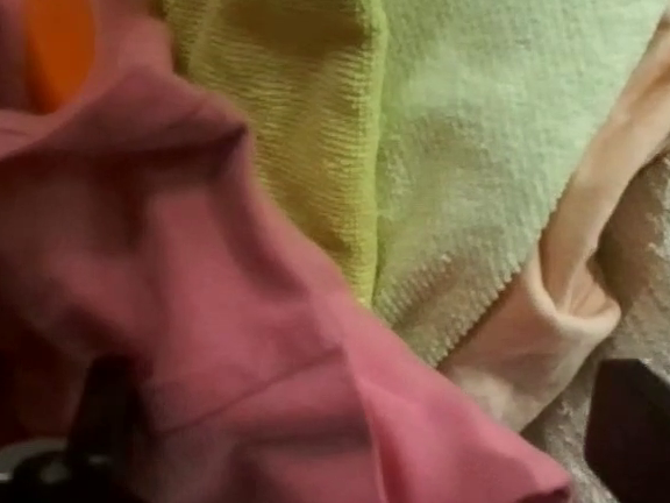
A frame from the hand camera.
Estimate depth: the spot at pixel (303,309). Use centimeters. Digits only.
14.8
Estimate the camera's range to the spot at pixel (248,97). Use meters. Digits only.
0.205
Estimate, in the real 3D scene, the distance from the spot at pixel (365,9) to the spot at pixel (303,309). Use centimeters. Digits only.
6.9
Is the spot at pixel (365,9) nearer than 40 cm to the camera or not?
yes
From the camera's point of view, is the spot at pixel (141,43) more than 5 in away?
yes
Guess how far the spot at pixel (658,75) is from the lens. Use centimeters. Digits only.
21.0
